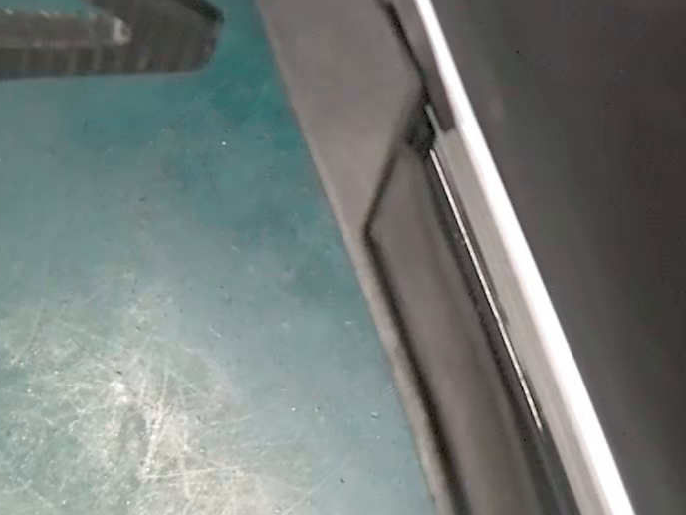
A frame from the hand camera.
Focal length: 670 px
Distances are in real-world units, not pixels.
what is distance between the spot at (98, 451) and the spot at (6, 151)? 10.5 cm
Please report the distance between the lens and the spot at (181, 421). 26.0 cm
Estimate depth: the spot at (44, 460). 26.4 cm
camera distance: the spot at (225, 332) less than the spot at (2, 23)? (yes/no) no
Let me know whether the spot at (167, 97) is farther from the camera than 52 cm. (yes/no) no
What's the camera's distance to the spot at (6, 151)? 28.0 cm
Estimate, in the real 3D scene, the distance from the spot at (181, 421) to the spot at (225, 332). 3.4 cm
